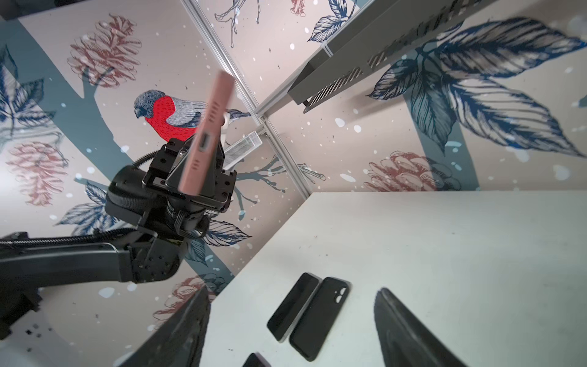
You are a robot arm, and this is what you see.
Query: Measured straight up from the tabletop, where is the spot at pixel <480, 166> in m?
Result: 0.044 m
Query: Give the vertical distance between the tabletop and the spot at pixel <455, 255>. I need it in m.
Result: 0.000 m
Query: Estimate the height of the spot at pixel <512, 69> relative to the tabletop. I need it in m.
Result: 0.208 m
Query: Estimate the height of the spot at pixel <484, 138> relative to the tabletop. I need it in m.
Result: 0.101 m
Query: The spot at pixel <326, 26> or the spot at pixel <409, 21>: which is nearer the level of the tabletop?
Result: The spot at pixel <409, 21>
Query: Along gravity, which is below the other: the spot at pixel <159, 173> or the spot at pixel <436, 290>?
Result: The spot at pixel <436, 290>
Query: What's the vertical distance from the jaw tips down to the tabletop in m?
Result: 0.293 m
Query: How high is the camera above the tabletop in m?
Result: 0.359 m
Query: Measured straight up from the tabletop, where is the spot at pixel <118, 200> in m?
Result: 0.387 m
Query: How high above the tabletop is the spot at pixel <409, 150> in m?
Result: 0.105 m
